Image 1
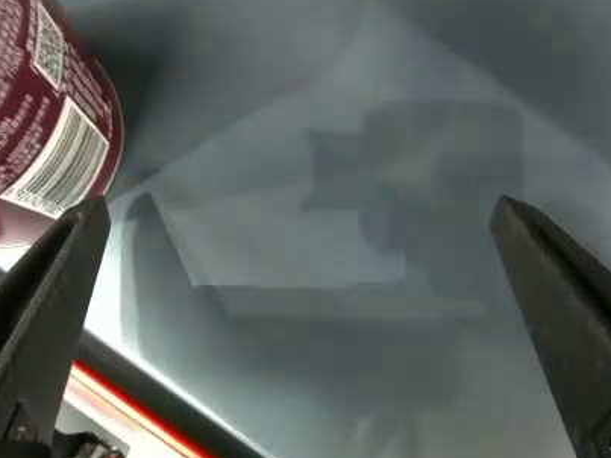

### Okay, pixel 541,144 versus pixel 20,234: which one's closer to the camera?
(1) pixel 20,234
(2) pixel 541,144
1

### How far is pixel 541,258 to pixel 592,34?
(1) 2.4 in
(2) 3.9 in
2

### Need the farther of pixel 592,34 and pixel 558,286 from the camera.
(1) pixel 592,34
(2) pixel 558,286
1

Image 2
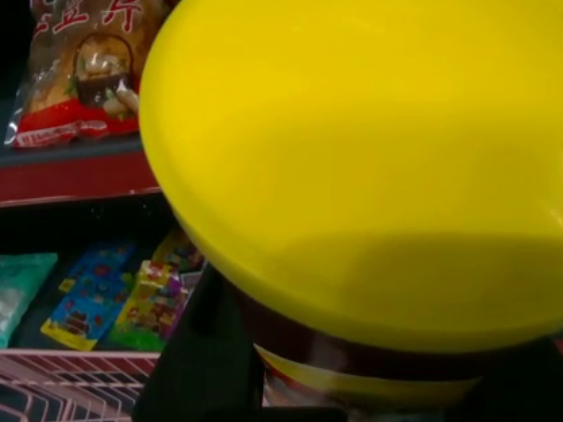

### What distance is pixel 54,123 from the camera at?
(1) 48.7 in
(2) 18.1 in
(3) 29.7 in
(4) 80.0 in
2

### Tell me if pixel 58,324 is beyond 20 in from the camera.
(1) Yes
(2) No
1

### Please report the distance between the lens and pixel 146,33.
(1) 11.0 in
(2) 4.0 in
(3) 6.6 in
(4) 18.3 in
4

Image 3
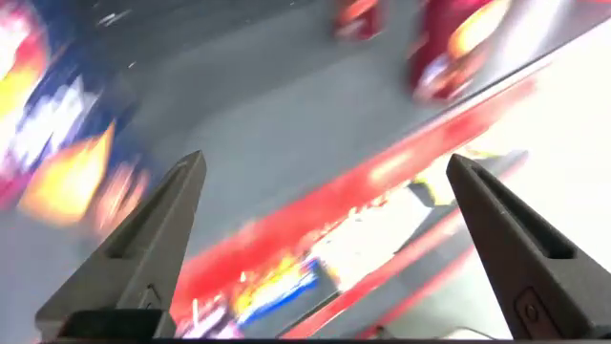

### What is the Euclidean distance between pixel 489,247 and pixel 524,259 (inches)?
0.6 in

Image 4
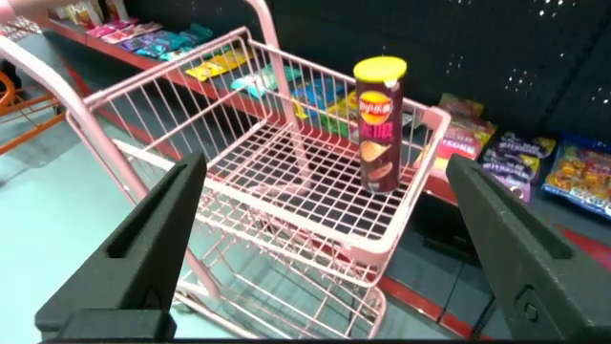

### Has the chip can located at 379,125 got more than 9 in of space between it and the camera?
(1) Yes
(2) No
1

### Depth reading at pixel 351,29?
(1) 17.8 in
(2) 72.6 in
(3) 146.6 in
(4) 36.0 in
4

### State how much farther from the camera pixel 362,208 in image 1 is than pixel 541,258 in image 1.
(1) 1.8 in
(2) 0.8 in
1

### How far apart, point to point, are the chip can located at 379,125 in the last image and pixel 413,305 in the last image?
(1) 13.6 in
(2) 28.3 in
2

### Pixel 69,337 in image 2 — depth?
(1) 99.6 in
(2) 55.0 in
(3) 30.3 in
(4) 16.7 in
3

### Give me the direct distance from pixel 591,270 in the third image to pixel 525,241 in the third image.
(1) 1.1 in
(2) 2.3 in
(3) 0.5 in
3

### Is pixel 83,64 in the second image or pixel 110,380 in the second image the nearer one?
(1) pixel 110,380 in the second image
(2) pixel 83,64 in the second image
2

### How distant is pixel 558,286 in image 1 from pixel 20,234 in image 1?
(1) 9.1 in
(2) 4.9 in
2

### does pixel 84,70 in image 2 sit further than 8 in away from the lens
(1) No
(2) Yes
2

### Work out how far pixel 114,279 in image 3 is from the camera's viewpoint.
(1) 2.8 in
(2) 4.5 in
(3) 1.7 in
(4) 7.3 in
1

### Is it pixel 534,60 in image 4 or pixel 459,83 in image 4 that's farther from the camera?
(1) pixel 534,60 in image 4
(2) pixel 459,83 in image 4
2

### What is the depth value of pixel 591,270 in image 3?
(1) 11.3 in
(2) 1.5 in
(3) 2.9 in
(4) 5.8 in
3

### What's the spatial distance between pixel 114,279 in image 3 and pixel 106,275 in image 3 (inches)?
0.1 in

